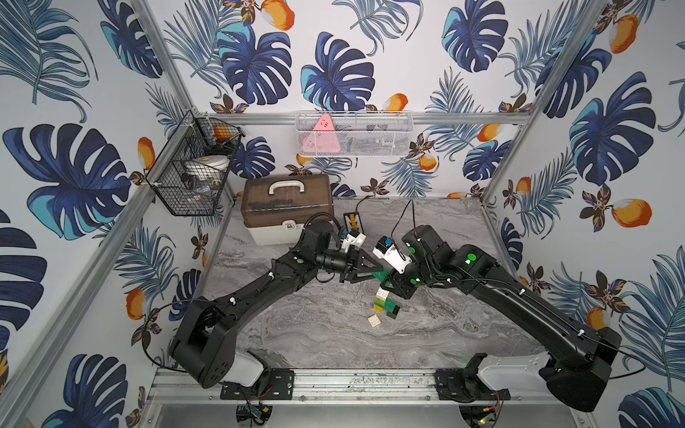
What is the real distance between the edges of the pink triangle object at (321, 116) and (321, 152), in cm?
11.8
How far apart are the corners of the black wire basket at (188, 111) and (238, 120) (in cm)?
16.1
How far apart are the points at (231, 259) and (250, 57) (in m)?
0.70
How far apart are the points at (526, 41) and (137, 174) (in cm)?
116.5
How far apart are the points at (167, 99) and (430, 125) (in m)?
0.89
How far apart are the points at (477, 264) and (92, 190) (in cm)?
80.9
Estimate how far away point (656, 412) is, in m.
0.56
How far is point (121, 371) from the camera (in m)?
0.65
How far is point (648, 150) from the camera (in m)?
0.59
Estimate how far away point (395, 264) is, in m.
0.63
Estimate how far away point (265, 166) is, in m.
1.15
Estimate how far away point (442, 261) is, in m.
0.53
